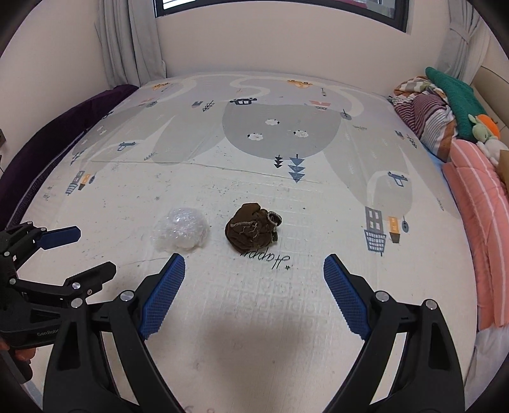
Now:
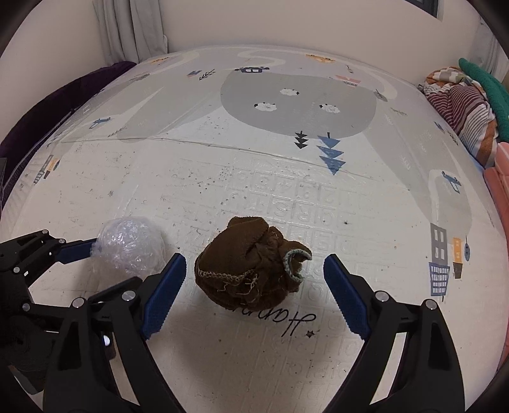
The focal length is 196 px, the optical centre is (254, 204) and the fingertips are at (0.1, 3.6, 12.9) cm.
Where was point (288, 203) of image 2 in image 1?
[270, 199]
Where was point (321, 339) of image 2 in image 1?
[295, 270]
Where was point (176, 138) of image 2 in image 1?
[200, 163]
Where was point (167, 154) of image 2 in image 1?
[196, 173]
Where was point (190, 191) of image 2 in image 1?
[214, 195]
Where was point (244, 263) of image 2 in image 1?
[251, 217]
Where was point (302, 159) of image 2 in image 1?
[278, 174]
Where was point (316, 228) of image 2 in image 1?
[286, 212]
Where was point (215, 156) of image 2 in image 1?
[227, 175]
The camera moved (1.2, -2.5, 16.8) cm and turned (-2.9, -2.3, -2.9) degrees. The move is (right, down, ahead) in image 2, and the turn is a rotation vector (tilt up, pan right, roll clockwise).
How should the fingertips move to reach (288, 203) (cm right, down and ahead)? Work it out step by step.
In image 1: (270, 199)
Lens distortion: small
Without the rotation = (270, 199) rotated by (2.9, 2.3, 2.9) degrees = (278, 190)
Disparity in y = 190 - 203 = -13 px
Pixels from centre = 190 - 204 = -14 px
Depth = (focal length · move down - pixels from centre · move ahead) / disparity = (196 · (-2.5) - (-14) · 16.8) / (-13) = (-490 - (-235.2)) / (-13) = -254.8 / (-13) = 19.6 cm
Right of the camera = (x - centre x) · depth / focal length = (288 - 254) · 19.6 / 196 = 3.4 cm
Down from the camera = (y - centre y) · depth / focal length = (203 - 204) · 19.6 / 196 = -0.1 cm
Offset = (right, down, depth) - fingertips = (3.4, -0.1, 19.6) - (0.1, 3.6, 12.9) = (3.3, -3.7, 6.7) cm
If I closed now, would that point be between the fingertips? no
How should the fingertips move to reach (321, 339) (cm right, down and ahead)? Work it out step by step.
In image 1: (295, 270)
Lens distortion: too large to triangulate
Depth ≈ 13.6 cm
Right of the camera ≈ 6.0 cm
Down from the camera ≈ 12.1 cm
Offset = (right, down, depth) - fingertips = (6.0, 12.1, 13.6) - (0.1, 3.6, 12.9) = (5.9, 8.5, 0.7) cm
If I closed now, would that point be between the fingertips? no
